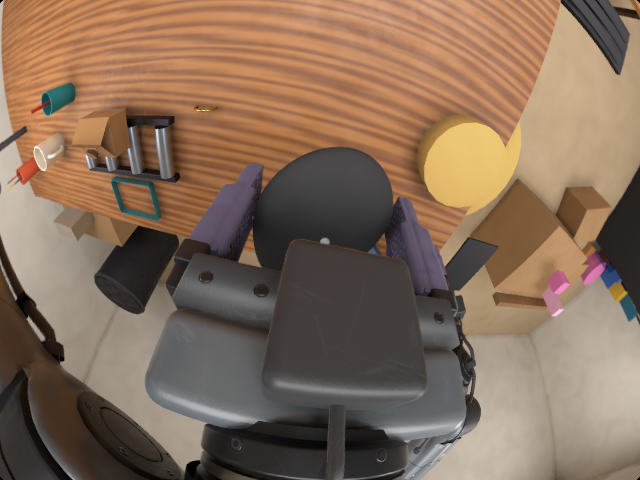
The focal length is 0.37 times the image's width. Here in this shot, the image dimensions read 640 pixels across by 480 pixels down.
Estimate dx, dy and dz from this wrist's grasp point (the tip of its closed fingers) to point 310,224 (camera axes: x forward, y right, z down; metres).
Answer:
(-0.030, -0.010, 0.020)

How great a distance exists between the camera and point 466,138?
0.325m

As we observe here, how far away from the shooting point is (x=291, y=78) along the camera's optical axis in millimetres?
339

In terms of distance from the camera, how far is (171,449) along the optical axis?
1182mm

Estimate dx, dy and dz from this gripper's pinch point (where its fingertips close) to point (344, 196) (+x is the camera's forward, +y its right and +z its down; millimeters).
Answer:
(-38, 7, 7)

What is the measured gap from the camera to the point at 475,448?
152.8cm

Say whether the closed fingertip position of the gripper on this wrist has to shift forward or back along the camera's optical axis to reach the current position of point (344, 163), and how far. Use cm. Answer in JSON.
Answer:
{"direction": "back", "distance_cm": 4.6}

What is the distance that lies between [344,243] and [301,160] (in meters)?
0.057

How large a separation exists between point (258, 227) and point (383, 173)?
0.076 m

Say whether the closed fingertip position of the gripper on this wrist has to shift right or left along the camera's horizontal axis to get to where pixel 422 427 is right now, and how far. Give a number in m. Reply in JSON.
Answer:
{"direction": "right", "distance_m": 0.022}

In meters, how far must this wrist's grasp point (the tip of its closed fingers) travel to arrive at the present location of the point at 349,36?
0.323

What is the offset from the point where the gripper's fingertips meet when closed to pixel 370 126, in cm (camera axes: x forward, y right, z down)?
(23.5, 8.5, -17.5)

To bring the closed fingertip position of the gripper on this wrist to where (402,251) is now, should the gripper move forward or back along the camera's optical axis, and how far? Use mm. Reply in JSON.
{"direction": "back", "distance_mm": 28}

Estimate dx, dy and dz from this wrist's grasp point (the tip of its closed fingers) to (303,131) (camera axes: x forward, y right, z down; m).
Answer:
(0.252, -0.036, -0.170)

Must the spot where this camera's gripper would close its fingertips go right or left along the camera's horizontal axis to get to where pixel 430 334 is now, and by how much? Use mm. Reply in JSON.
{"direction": "right", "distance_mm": 31}

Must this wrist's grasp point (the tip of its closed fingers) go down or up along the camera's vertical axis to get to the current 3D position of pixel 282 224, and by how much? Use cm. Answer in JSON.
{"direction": "down", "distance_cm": 2.0}

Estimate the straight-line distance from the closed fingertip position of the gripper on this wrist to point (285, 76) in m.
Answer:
0.313

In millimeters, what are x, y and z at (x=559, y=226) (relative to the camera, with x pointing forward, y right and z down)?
(797, 1240, -70)

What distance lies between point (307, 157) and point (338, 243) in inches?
2.16

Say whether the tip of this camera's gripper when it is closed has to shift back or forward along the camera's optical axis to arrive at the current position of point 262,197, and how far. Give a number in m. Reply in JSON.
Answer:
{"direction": "back", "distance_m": 0.034}
